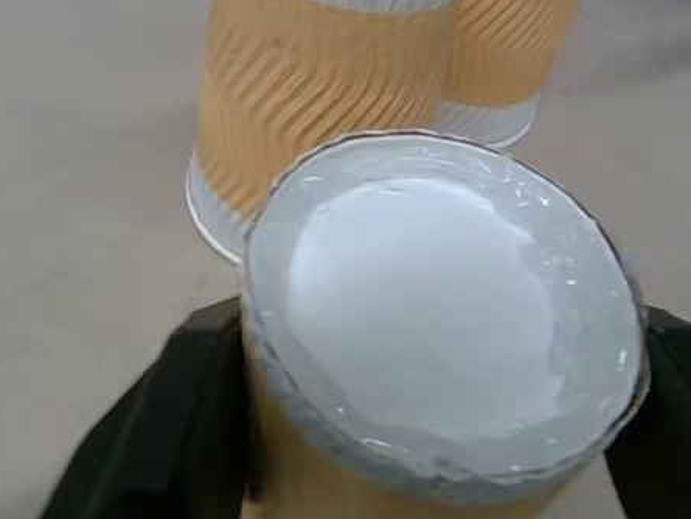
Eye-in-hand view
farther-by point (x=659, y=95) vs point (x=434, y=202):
18.5 cm
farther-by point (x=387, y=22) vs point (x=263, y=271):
5.1 cm
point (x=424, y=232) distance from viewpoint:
8.7 cm
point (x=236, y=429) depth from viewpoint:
8.0 cm
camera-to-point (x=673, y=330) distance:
7.9 cm
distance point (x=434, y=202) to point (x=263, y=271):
2.8 cm
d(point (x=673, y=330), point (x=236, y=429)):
5.9 cm
